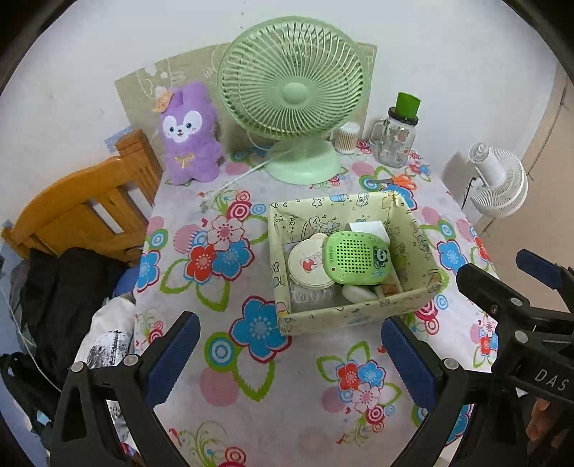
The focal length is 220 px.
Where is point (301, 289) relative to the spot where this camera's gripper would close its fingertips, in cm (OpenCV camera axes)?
(1.6, 1.6, 16.3)

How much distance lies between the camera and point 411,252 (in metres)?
0.270

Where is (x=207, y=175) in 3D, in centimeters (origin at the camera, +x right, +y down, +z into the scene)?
(-18.1, -16.7, 44.3)

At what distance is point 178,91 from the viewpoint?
1.072 feet

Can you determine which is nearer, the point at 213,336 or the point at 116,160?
the point at 213,336

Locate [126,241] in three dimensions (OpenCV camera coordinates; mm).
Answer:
(-589, -34, 637)

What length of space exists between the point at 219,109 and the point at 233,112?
188 millimetres

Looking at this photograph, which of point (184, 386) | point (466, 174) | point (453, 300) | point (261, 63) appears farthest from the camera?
point (466, 174)

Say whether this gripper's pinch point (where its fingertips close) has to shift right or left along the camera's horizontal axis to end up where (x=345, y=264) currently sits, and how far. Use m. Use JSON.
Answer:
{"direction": "right", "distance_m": 0.071}

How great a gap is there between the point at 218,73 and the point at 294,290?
328 mm

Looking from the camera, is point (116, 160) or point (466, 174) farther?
point (466, 174)

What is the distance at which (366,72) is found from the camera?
22.2 cm

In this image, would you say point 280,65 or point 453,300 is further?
point 453,300

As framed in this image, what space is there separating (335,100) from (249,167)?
27.5 cm

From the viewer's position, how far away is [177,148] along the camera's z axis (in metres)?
0.376

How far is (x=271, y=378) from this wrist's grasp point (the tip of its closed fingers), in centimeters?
18.6

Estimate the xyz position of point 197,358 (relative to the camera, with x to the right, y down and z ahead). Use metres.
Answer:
(-0.132, 0.154, 0.269)

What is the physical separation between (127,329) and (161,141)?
0.486 m

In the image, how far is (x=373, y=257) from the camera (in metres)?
0.276

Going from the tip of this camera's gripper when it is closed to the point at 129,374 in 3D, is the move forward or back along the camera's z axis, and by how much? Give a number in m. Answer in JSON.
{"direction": "back", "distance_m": 0.075}

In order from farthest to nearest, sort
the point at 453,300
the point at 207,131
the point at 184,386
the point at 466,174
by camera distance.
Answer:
the point at 466,174
the point at 207,131
the point at 453,300
the point at 184,386

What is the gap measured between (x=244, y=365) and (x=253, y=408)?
64 millimetres

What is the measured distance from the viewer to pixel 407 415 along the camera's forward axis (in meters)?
0.213

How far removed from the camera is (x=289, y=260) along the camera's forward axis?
11.66 inches

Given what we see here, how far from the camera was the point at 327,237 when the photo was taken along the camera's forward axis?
308 millimetres

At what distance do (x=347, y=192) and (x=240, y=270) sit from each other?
0.262m

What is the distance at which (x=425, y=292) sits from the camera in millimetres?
210
